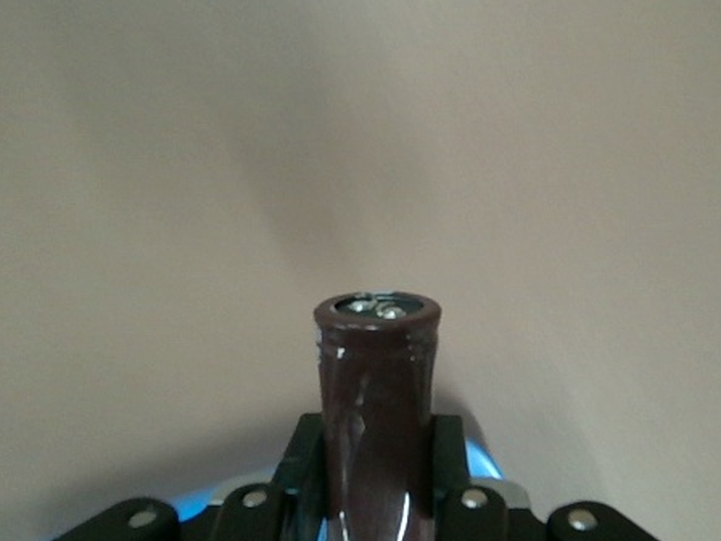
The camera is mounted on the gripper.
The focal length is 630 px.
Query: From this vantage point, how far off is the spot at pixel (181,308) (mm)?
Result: That's 300 millimetres.
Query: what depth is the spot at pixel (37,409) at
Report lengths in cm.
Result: Approximately 31.4 centimetres.
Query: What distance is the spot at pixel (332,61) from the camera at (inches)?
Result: It's roughly 10.9 inches from the lens.
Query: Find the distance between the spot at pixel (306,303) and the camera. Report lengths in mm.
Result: About 293 millimetres from the camera.
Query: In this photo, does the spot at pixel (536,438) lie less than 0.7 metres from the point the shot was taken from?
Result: yes
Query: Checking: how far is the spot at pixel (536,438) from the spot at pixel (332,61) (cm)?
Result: Roughly 19.7 centimetres in a straight line.
